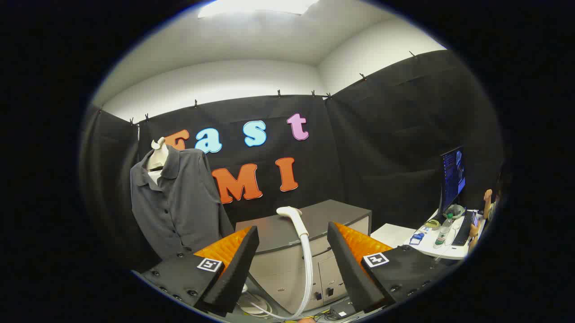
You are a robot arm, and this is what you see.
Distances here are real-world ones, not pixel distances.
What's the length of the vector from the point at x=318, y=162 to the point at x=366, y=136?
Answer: They're about 54.6 cm apart.
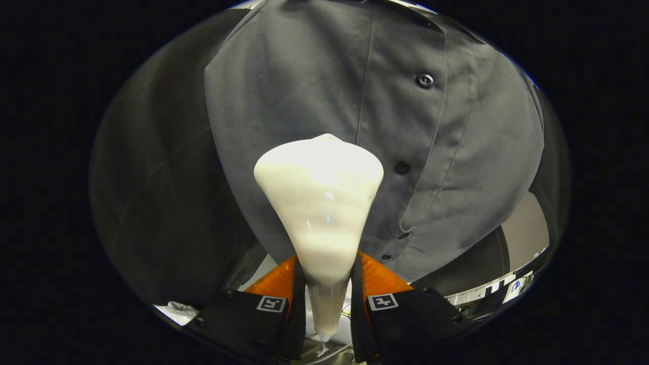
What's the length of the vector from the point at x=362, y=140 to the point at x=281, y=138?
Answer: They're about 9.1 cm apart.
